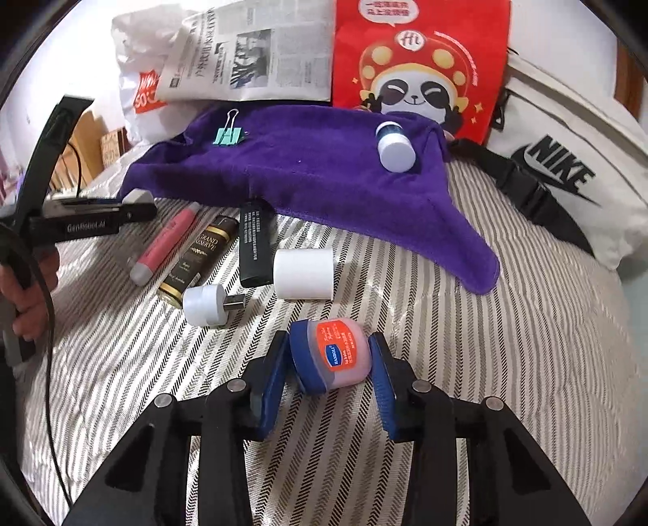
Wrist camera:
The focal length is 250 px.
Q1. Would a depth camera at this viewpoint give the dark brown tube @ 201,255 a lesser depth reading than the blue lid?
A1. no

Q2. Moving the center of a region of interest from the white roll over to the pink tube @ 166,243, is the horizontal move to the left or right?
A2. left

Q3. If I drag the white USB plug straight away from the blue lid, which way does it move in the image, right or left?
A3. left

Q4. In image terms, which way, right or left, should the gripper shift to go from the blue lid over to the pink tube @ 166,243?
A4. left

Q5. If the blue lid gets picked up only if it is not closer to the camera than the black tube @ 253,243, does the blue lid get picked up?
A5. no

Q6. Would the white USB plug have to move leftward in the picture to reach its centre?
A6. no

